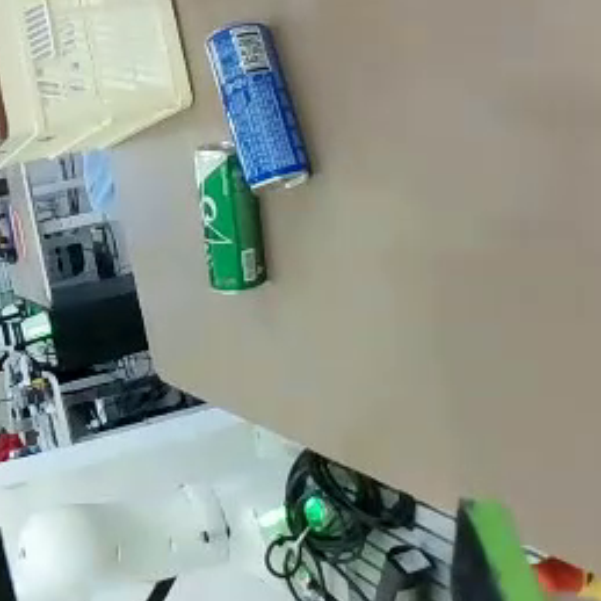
The width of the green can at 237,265 is 5 cm.
The real width of the blue can at 242,49 is roughly 5 cm.
The 3D distance between the green can at 237,265 and the blue can at 242,49 comes to 20 cm.
Of the blue can at 242,49 and the green can at 237,265, the one in front from the camera's view is the blue can.
